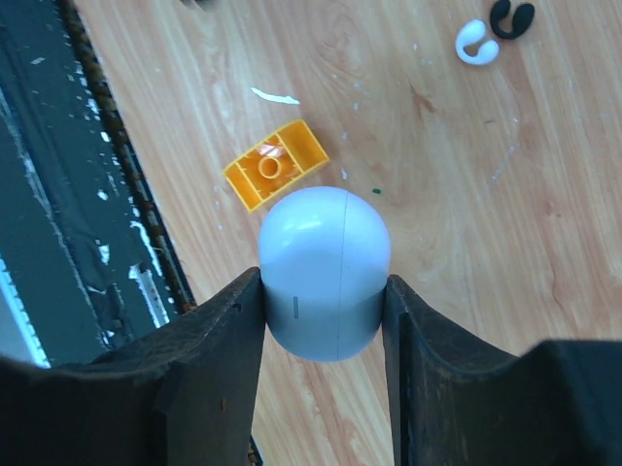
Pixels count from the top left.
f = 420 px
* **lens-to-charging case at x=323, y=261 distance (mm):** 118
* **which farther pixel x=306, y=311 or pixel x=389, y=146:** pixel x=389, y=146
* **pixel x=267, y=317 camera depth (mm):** 139
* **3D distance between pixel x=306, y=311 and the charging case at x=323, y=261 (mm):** 18
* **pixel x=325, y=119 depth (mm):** 285
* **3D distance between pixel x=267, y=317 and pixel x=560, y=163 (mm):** 232
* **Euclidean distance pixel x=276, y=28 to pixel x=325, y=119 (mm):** 69
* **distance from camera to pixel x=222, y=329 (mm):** 96
